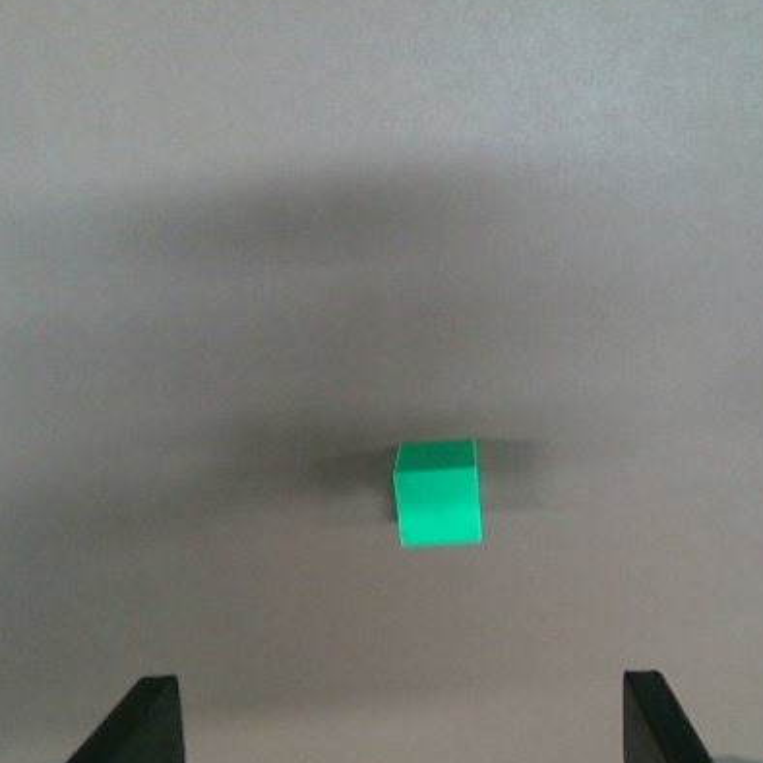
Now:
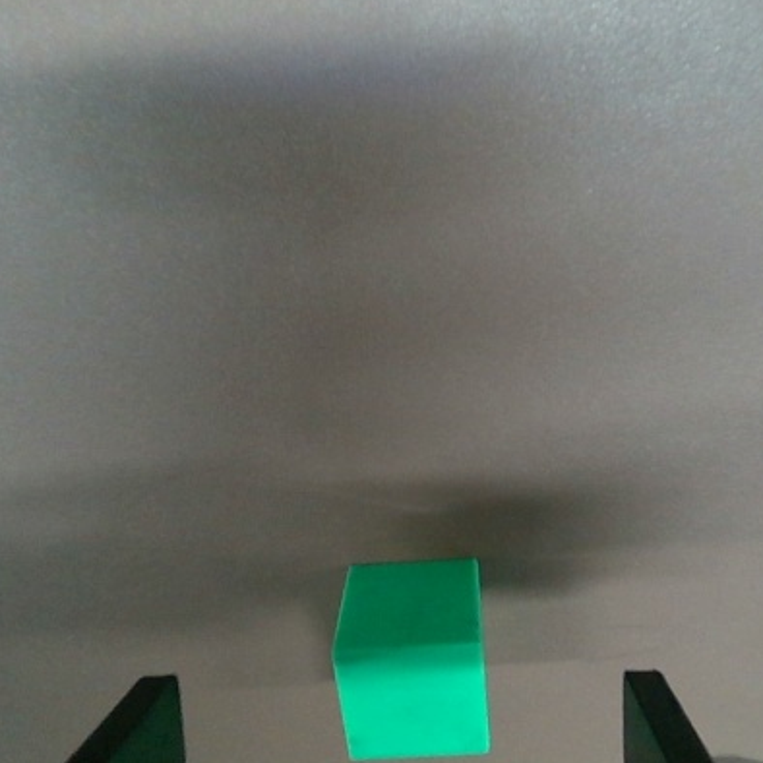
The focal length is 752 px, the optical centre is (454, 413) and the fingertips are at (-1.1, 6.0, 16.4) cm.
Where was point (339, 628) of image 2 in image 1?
[396, 467]
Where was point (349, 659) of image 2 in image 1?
[405, 471]
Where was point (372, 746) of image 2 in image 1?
[414, 535]
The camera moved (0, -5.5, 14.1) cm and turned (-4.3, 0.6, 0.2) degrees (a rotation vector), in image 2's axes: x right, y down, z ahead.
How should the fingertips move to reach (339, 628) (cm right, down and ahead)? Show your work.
Match in image 1: (396, 467)
Lens distortion: small
Without the rotation = (396, 467) rotated by (4.3, -0.6, -0.2) degrees = (388, 411)
Disparity in y = 411 − 628 = -217 px
Pixels from centre = 411 − 413 = -2 px
Depth = (focal length × move down − pixels from centre × move ahead) ÷ disparity = (752 × (-5.5) − (-2) × 14.1) ÷ (-217) = (-4136 − (-28.2)) ÷ (-217) = -4107.8 ÷ (-217) = 18.9 cm
Right of the camera = (x − centre x) × depth ÷ focal length = (339 − 454) × 18.9 ÷ 752 = -2.9 cm
Down from the camera = (y − centre y) × depth ÷ focal length = (628 − 413) × 18.9 ÷ 752 = 5.4 cm
Offset = (right, down, depth) − fingertips = (-2.9, 5.4, 18.9) − (-1.1, 6.0, 16.4) = (-1.8, -0.6, 2.5) cm
Would the fingertips close on that exact spot? no
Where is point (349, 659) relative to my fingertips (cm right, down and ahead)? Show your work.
Match in image 1: (405, 471)
Lens distortion: small
Without the rotation = (405, 471) rotated by (4.3, -0.6, -0.2) degrees = (397, 415)
Disparity in y = 415 − 659 = -244 px
Pixels from centre = 415 − 413 = 2 px
Depth = (focal length × move down − pixels from centre × move ahead) ÷ disparity = (752 × (-5.5) − 2 × 14.1) ÷ (-244) = (-4136 − 28.2) ÷ (-244) = -4164.2 ÷ (-244) = 17.1 cm
Right of the camera = (x − centre x) × depth ÷ focal length = (349 − 454) × 17.1 ÷ 752 = -2.4 cm
Down from the camera = (y − centre y) × depth ÷ focal length = (659 − 413) × 17.1 ÷ 752 = 5.6 cm
Offset = (right, down, depth) − fingertips = (-2.4, 5.6, 17.1) − (-1.1, 6.0, 16.4) = (-1.3, -0.4, 0.7) cm
Would the fingertips close on that exact spot? maybe
